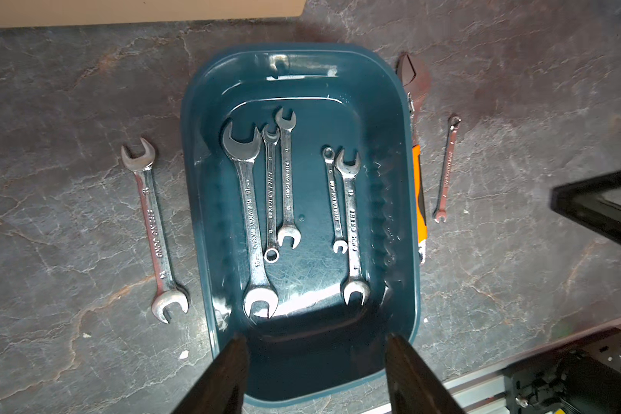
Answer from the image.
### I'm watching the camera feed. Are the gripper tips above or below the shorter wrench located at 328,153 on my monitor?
below

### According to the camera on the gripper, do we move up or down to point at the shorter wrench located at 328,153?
up

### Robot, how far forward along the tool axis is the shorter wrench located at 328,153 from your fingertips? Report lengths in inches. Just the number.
7.2

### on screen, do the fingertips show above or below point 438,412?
above

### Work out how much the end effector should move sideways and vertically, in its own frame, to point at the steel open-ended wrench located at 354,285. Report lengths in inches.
1.5 to the right; 4.0 down

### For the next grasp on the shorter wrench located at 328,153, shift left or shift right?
right

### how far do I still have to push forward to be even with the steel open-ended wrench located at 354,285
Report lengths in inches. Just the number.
5.4

